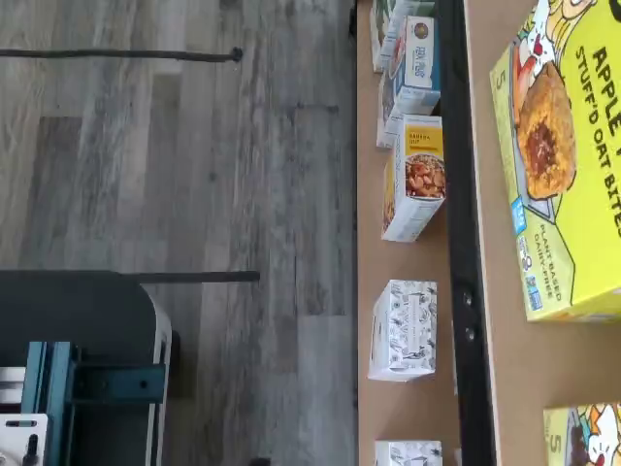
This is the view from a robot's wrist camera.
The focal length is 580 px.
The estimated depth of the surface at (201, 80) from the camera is 101 cm.
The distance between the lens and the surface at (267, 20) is 104 cm.
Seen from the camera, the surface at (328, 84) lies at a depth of 100 cm.
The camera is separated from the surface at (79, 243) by 92 cm.
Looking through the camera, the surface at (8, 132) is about 98 cm away.
